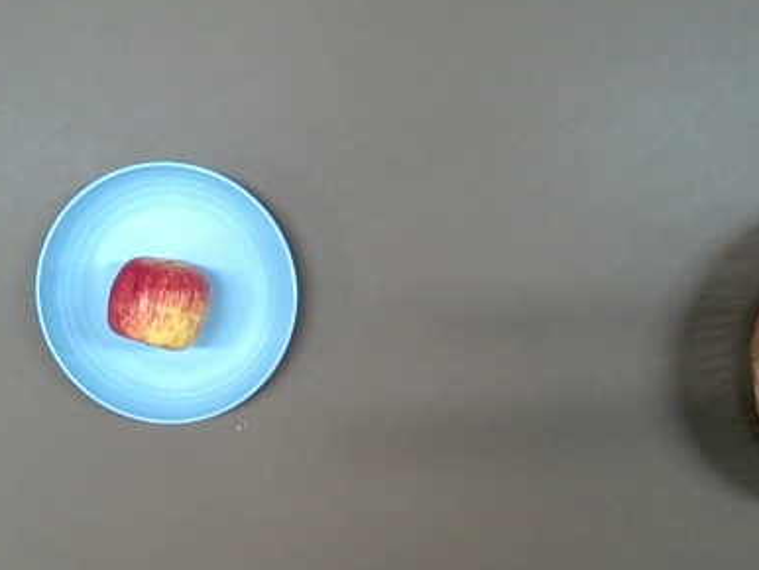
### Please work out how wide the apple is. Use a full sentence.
The apple has a width of 69 millimeters.

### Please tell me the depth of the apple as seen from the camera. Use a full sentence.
Along the camera's viewing axis, the apple is 529 millimeters out.

